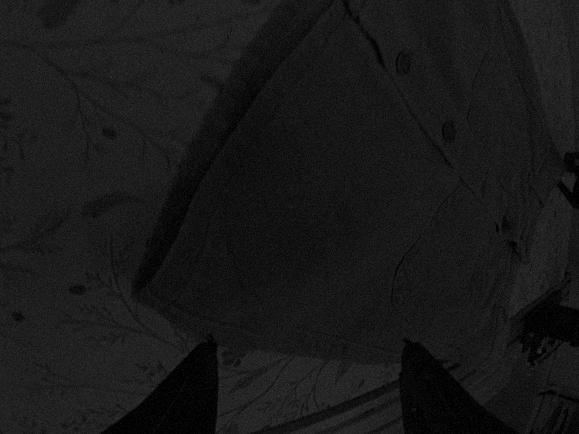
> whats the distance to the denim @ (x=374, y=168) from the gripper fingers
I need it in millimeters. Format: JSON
{"answer_mm": 153}
